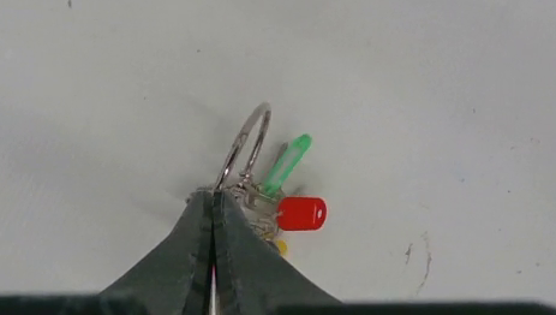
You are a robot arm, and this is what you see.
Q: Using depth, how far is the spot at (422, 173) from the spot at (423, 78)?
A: 7 centimetres
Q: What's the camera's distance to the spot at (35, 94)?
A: 35 centimetres
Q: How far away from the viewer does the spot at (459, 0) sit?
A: 43 centimetres
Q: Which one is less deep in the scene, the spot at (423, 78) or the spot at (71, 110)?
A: The spot at (71, 110)
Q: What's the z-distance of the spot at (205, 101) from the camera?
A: 37 centimetres
